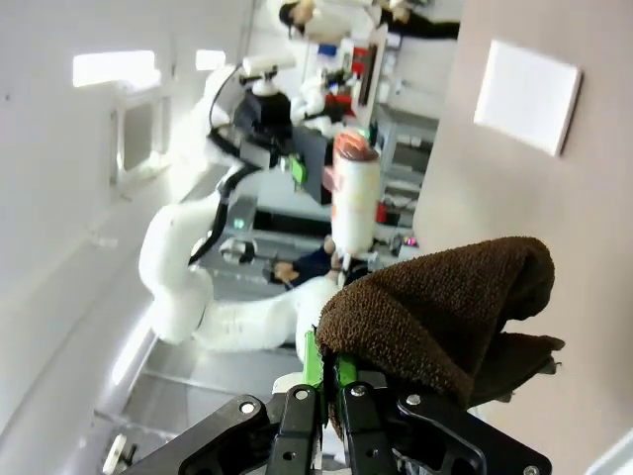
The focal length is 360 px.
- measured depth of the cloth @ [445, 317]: 127 millimetres
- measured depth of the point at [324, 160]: 409 millimetres
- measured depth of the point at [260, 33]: 4523 millimetres
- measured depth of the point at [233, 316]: 757 millimetres
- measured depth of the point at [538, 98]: 339 millimetres
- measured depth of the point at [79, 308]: 2128 millimetres
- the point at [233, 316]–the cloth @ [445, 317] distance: 681 millimetres
